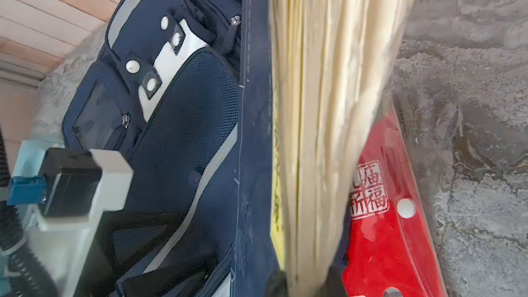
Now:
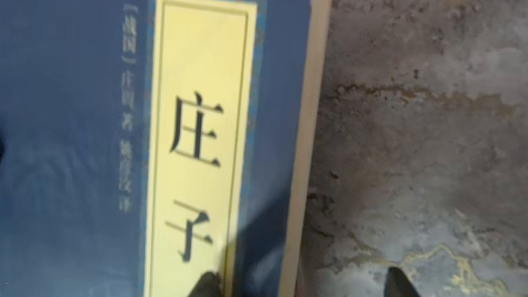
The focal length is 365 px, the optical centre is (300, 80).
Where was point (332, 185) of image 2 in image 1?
[462, 287]
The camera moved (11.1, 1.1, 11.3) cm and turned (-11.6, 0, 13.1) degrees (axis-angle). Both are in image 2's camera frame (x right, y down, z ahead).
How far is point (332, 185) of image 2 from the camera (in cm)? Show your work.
Same point in image 1: (462, 287)
Lens distortion: small, but non-square pixels can throw off triangulation
Depth ~ 13.8 cm
